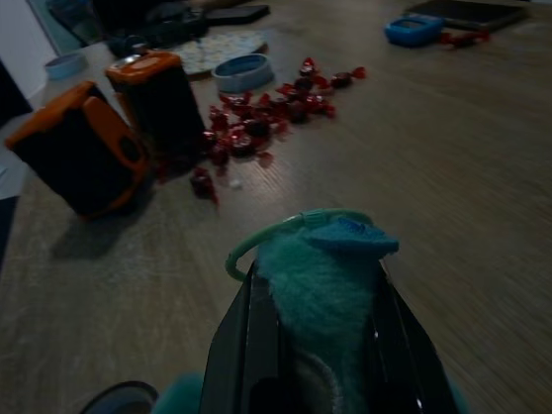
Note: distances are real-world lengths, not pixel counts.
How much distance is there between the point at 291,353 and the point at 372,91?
387 millimetres

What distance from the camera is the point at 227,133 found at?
1.335 feet

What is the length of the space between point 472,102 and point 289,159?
17.2 centimetres

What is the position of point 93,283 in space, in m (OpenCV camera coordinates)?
(-0.129, 0.054, 0.285)

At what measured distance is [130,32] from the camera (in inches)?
32.30

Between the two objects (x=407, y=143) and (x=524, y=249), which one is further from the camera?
(x=407, y=143)

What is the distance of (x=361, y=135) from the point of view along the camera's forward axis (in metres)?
0.356

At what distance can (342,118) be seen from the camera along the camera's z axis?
0.388 meters

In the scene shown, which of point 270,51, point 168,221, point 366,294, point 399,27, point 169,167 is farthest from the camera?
point 270,51

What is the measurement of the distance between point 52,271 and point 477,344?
29.1cm

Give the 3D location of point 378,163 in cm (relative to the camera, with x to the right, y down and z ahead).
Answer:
(8.1, -3.4, 31.5)

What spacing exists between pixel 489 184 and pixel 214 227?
195 millimetres

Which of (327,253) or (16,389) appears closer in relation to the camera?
(327,253)

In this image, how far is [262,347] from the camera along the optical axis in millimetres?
71

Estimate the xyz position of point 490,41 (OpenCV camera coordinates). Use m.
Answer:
(0.245, -0.190, 0.452)

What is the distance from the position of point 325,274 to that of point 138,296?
213 millimetres

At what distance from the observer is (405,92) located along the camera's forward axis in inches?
15.73

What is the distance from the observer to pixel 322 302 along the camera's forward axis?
7.7 cm

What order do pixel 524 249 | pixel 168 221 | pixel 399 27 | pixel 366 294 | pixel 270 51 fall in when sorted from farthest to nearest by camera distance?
pixel 270 51 > pixel 399 27 > pixel 168 221 > pixel 524 249 > pixel 366 294

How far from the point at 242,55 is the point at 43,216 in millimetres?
334

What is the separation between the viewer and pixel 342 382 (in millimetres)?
72

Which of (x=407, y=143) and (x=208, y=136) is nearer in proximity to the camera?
(x=407, y=143)

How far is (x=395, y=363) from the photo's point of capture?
6.8 centimetres
